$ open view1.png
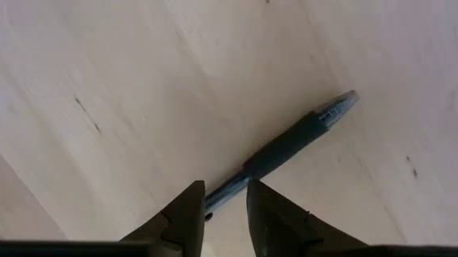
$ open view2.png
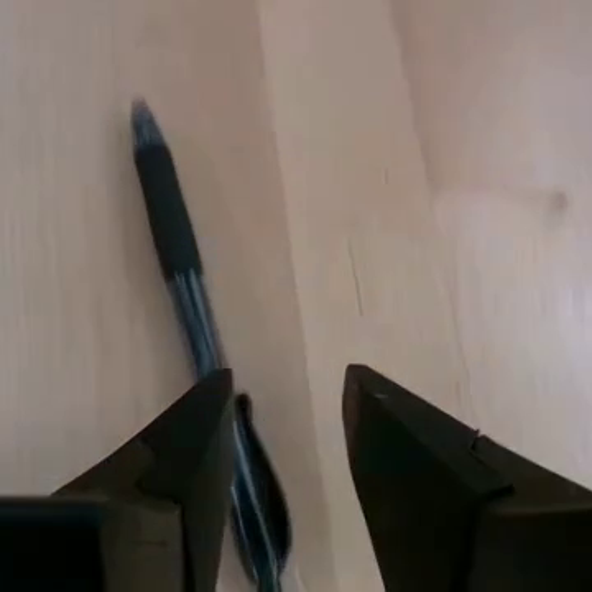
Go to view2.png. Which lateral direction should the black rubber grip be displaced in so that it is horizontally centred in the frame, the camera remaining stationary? Right.
